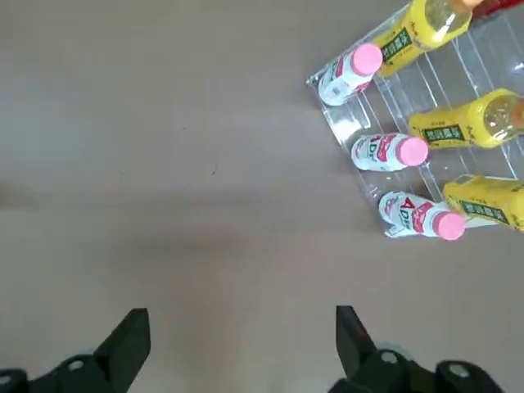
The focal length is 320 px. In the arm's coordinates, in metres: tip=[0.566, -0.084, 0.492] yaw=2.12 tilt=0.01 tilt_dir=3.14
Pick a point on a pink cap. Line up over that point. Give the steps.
Pink cap: pixel (366, 60)
Where the gripper would land: (258, 199)
Error right in the picture: about 0.146 m
Error up in the picture: about 0.205 m
Picture right, in the arm's axes = (cos(yaw), sin(yaw)) = (cos(2.12), sin(2.12)) = (-0.522, 0.853)
Picture up, in the arm's axes = (-sin(yaw), cos(yaw)) = (-0.853, -0.522)
Move = error right * picture right + error up * picture up = 0.146 * (-0.522, 0.853) + 0.205 * (-0.853, -0.522) = (-0.251, 0.018) m
New position = tip + move = (0.566, -0.084) + (-0.251, 0.018) = (0.315, -0.066) m
Distance to move = sqrt((-0.251)^2 + 0.018^2) = 0.252 m
Already lined up (within 0.02 m)? 0.252 >= 0.02, so no
